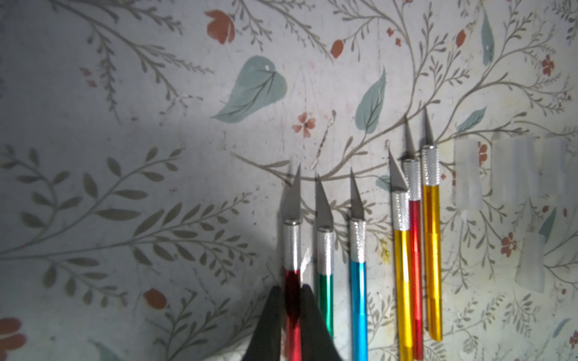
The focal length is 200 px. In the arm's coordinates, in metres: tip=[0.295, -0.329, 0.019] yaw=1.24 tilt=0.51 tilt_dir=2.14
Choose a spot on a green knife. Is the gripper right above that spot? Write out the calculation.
Green knife: at (325, 280)
Going straight down, the gripper lands at: (288, 294)
Error right in the image ≈ 0.017 m
Error up in the image ≈ 0.005 m
Image right, in the arm's axes = (cos(yaw), sin(yaw)) = (cos(1.24), sin(1.24)) = (0.325, 0.946)
Image up, in the arm's axes = (-sin(yaw), cos(yaw)) = (-0.946, 0.325)
Move = error right × image right + error up × image up = 0.017 × (0.325, 0.946) + 0.005 × (-0.946, 0.325) = (0.001, 0.018) m
Goal = tip + move = (0.295, -0.329) + (0.001, 0.018) = (0.296, -0.311) m
Distance to move = √(0.001² + 0.018²) = 0.018 m
Lined up (within 0.02 m)? 0.018 < 0.02, so yes
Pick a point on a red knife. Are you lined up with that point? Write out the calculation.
Red knife: at (292, 244)
Going straight down, the gripper lands at: (288, 294)
Error right in the image ≈ 0.000 m
Error up in the image ≈ 0.023 m
Image right, in the arm's axes = (cos(yaw), sin(yaw)) = (cos(1.24), sin(1.24)) = (0.325, 0.946)
Image up, in the arm's axes = (-sin(yaw), cos(yaw)) = (-0.946, 0.325)
Move = error right × image right + error up × image up = 0.000 × (0.325, 0.946) + 0.023 × (-0.946, 0.325) = (-0.022, 0.007) m
Goal = tip + move = (0.295, -0.329) + (-0.022, 0.007) = (0.273, -0.322) m
Distance to move = √((-0.022)² + 0.007²) = 0.023 m
Lined up (within 0.02 m)? 0.023 ≥ 0.02, so no
